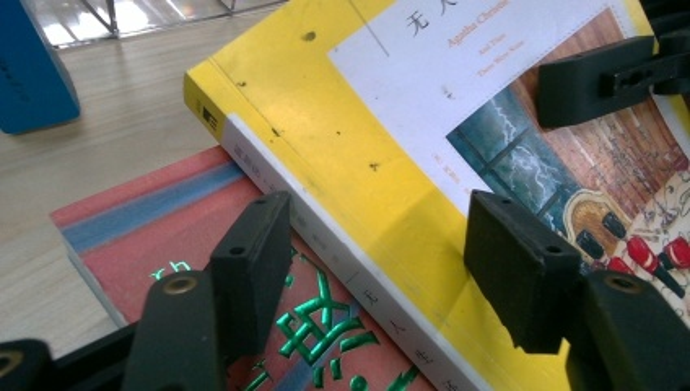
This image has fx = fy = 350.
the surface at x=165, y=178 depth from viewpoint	10.3 centimeters
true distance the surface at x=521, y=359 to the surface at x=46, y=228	17.4 centimeters
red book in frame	yes
